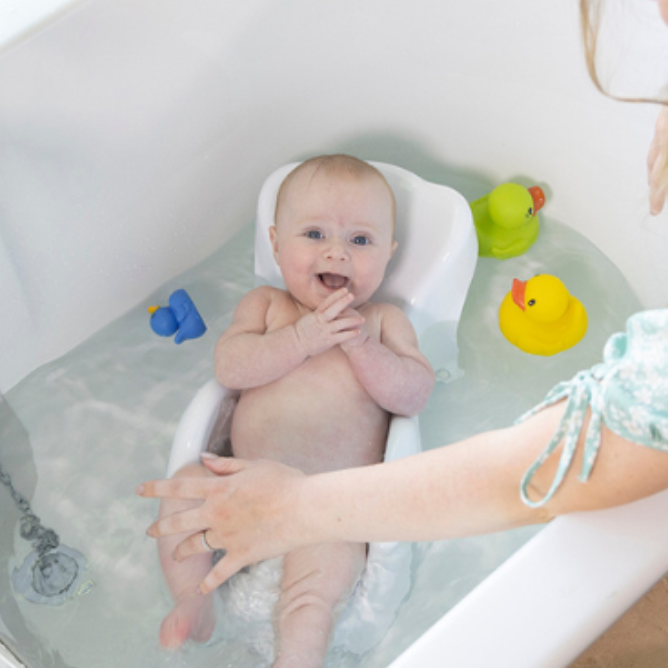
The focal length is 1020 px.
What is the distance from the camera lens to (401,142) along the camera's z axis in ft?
5.27

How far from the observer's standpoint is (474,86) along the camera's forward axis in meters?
1.53

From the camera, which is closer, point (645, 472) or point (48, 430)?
point (645, 472)

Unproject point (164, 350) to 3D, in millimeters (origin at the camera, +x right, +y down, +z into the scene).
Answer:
(-249, 24, 1485)

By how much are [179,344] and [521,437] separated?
2.62 ft

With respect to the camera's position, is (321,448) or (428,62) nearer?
(321,448)

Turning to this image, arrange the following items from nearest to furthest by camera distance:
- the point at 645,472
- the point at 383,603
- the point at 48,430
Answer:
the point at 645,472, the point at 383,603, the point at 48,430

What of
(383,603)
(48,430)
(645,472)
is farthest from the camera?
(48,430)

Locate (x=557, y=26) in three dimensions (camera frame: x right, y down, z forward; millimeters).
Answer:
(307, -424, 1428)

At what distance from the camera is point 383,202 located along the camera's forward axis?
1.38 meters

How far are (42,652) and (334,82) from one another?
894 mm

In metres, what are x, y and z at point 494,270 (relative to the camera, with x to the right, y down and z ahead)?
(0.24, -0.10, 1.57)

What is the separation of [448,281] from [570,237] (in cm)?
25

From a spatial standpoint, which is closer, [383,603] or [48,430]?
[383,603]

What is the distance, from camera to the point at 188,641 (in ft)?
3.88

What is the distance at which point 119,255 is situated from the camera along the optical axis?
143 cm

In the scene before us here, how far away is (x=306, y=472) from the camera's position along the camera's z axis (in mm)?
1262

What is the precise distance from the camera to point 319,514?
2.95 ft

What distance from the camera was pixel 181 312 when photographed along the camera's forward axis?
147 cm

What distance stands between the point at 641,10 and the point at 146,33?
0.62 meters

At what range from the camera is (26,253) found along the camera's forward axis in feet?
4.26

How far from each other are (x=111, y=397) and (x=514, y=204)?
647mm

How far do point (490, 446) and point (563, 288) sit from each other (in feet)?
2.30
